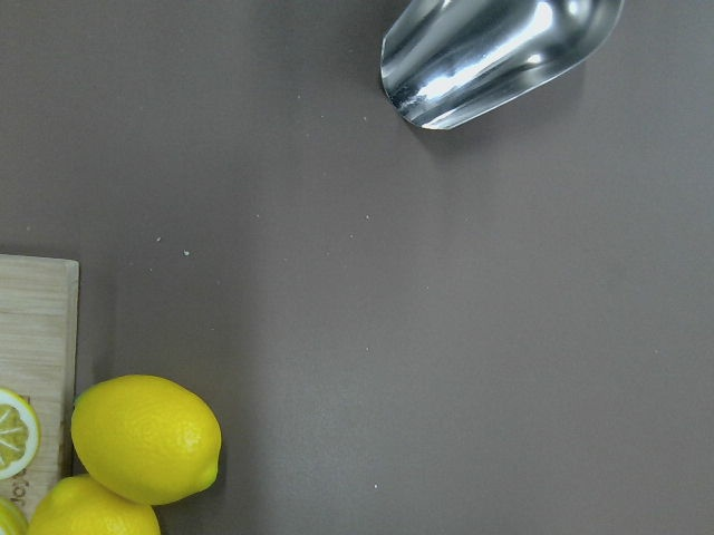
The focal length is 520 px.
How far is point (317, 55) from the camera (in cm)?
32.8
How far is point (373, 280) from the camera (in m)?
0.339
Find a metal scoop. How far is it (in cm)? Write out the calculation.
Location: (460, 58)
Edge pixels: (382, 64), (576, 64)
Size in pixels = 576 - 382 = 194 px
Real size ≈ 11.5 cm
Distance = focal length × real size / size in pixels = 520 × 11.5 / 194 = 30.8 cm
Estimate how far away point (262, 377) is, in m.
0.340
